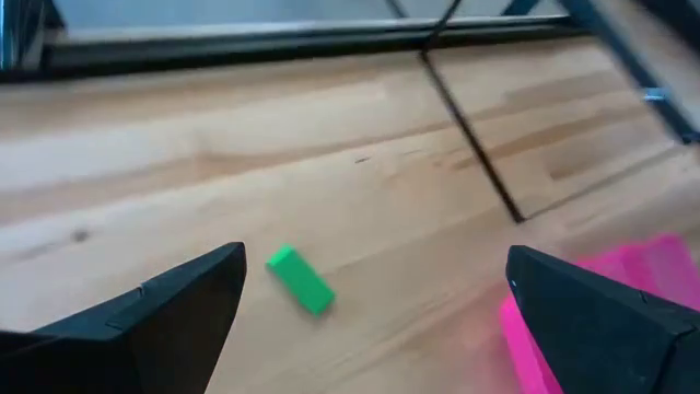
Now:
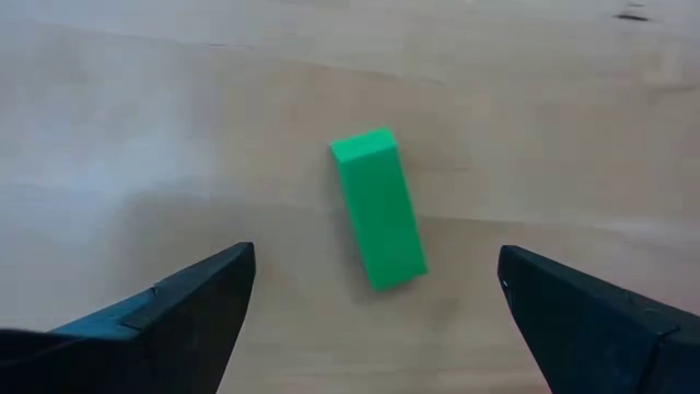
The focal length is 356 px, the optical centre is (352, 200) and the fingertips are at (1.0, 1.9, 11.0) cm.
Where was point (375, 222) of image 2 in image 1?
[300, 283]
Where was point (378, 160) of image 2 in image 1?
[290, 256]
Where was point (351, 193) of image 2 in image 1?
[283, 275]
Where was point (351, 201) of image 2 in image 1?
[285, 279]
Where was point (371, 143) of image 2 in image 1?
[283, 252]
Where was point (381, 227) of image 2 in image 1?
[303, 284]
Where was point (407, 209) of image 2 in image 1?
[312, 273]
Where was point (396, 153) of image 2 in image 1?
[296, 251]
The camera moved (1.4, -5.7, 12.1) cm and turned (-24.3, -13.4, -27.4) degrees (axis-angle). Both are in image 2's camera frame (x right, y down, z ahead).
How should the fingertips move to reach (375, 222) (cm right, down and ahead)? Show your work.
Same point in image 1: (300, 283)
Lens distortion: small
Without the rotation = (300, 283) rotated by (24.3, 13.4, 27.4) degrees = (386, 121)
Shift in y = 121 - 222 = -101 px
Pixels from centre = 121 - 200 = -79 px
Depth = (focal length · move down - pixels from centre · move ahead) / shift = (356 · (-5.7) - (-79) · 12.1) / (-101) = (-2029.2 - (-955.9)) / (-101) = -1073.3 / (-101) = 10.6 cm
Right of the camera = (x - centre x) · depth / focal length = (375 - 352) · 10.6 / 356 = 0.7 cm
Down from the camera = (y - centre y) · depth / focal length = (222 - 200) · 10.6 / 356 = 0.7 cm
Offset = (right, down, depth) - fingertips = (0.7, 0.7, 10.6) - (1.0, 1.9, 11.0) = (-0.3, -1.2, -0.4) cm
Between the fingers? maybe
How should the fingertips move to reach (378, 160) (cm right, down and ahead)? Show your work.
Same point in image 1: (290, 256)
Lens distortion: small
Without the rotation = (290, 256) rotated by (24.3, 13.4, 27.4) degrees = (389, 92)
Shift in y = 92 - 160 = -68 px
Pixels from centre = 92 - 200 = -108 px
Depth = (focal length · move down - pixels from centre · move ahead) / shift = (356 · (-5.7) - (-108) · 12.1) / (-68) = (-2029.2 - (-1306.8)) / (-68) = -722.4 / (-68) = 10.6 cm
Right of the camera = (x - centre x) · depth / focal length = (378 - 352) · 10.6 / 356 = 0.8 cm
Down from the camera = (y - centre y) · depth / focal length = (160 - 200) · 10.6 / 356 = -1.2 cm
Offset = (right, down, depth) - fingertips = (0.8, -1.2, 10.6) - (1.0, 1.9, 11.0) = (-0.2, -3.1, -0.4) cm
Between the fingers? no
